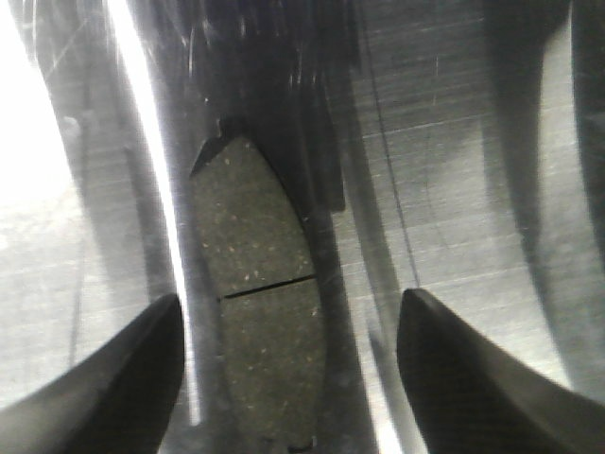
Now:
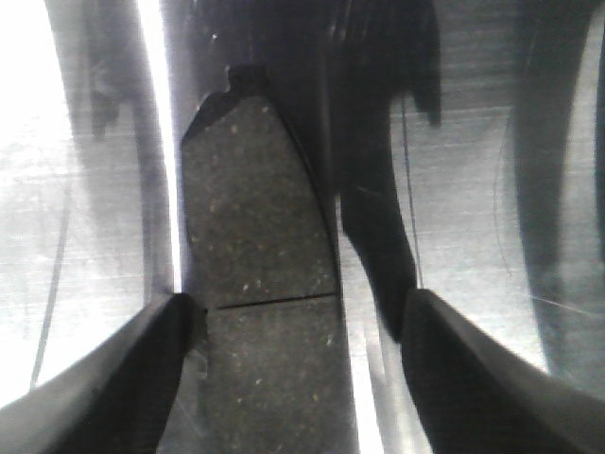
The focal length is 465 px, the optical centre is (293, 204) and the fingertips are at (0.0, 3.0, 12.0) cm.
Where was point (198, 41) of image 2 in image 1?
[195, 104]
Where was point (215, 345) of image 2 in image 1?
[228, 325]
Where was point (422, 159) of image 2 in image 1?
[401, 165]
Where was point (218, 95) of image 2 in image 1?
[213, 139]
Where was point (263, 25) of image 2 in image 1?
[241, 87]
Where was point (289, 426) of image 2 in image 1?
[291, 384]
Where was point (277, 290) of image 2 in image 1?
[271, 277]
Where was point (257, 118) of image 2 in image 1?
[242, 152]
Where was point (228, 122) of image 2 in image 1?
[222, 157]
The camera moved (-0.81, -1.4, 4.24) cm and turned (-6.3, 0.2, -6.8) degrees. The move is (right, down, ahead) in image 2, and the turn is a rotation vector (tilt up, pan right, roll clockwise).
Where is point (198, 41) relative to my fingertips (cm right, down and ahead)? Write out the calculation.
In image 1: (195, 104)
Lens distortion: small
With the camera's turn undone = (195, 104) rotated by (6.3, -0.2, 6.8) degrees = (206, 37)
Parallax in x = 206 - 198 = 8 px, too small to triangulate
Depth ≈ 11.4 cm
Right of the camera = (x - centre x) * depth / focal length = (198 - 293) * 11.4 / 465 = -2.3 cm
Down from the camera = (y - centre y) * depth / focal length = (41 - 204) * 11.4 / 465 = -4.0 cm
Offset = (right, down, depth) - fingertips = (-2.3, -4.0, 11.4) - (0.0, 3.0, 12.0) = (-2.3, -7.0, -0.6) cm
If I closed now, would that point be between the fingertips? no
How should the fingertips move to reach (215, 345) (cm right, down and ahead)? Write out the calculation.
In image 1: (228, 325)
Lens distortion: small
With the camera's turn undone = (228, 325) rotated by (6.3, -0.2, 6.8) degrees = (217, 263)
Parallax in y = 263 - 345 = -82 px
Pixels from centre = 263 - 204 = 59 px
Depth = (focal length * move down - pixels from centre * move ahead) / parallax = (465 * (-1.4) - 59 * 4.24) / (-82) = (-651 - 250.16) / (-82) = -901.16 / (-82) = 11.0 cm
Right of the camera = (x - centre x) * depth / focal length = (215 - 293) * 11.0 / 465 = -1.8 cm
Down from the camera = (y - centre y) * depth / focal length = (345 - 204) * 11.0 / 465 = 3.3 cm
Offset = (right, down, depth) - fingertips = (-1.8, 3.3, 11.0) - (0.0, 3.0, 12.0) = (-1.8, 0.3, -1.0) cm
If I closed now, would that point be between the fingertips? yes
